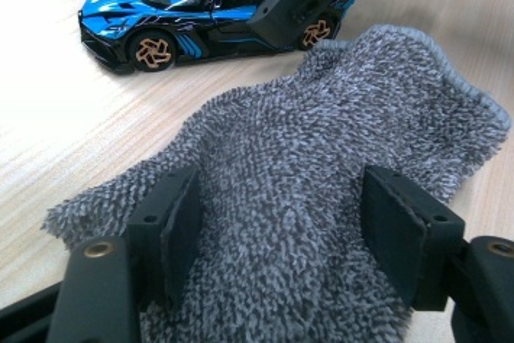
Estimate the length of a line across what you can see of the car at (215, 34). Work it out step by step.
Actual size ≈ 13.7 cm
Edge pixels: (81, 34), (335, 34)
Apparent size = 335 − 81 = 254 px
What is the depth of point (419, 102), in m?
0.116
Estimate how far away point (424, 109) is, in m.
0.114
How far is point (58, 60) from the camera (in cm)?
16.0
